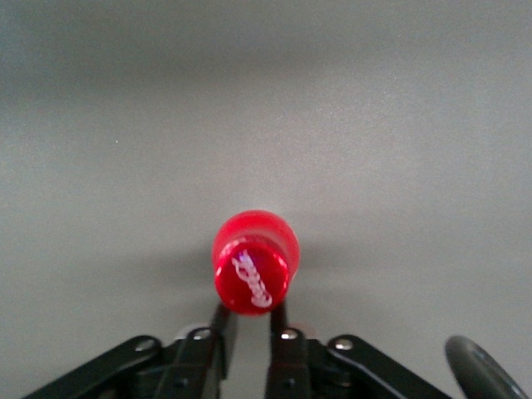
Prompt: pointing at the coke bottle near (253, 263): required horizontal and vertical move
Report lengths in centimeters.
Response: I'd say 0.2 cm to the right and 2.6 cm up.

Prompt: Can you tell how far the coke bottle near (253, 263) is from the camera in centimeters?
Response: Estimated at 14.4 cm.

